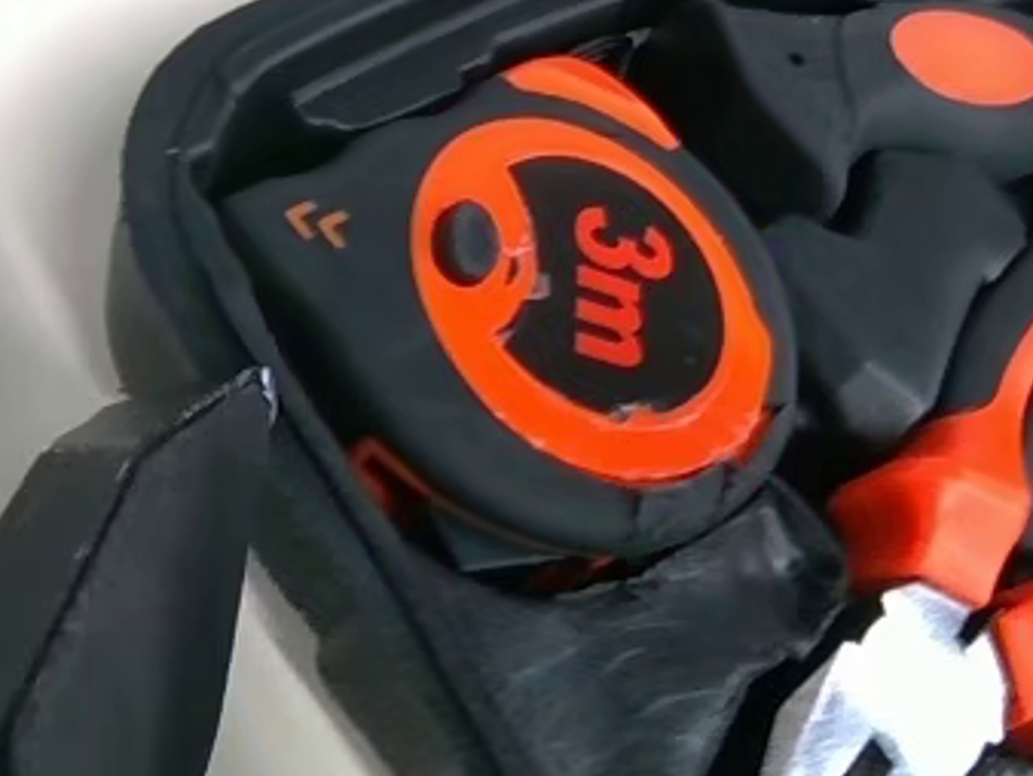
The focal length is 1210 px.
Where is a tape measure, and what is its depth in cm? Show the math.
Pixel: (521, 297)
Opposite edges: (438, 115), (641, 553)
Span in pixels = √((641 − 438)² + (553 − 115)²) = 483 px
Real span ≈ 5.3 cm
Distance from the camera = focal length × real span ÷ span in pixels = 1210 × 5.3 ÷ 483 = 13.3 cm
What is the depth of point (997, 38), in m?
0.197
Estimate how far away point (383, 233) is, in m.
0.125
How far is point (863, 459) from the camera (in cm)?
15.7
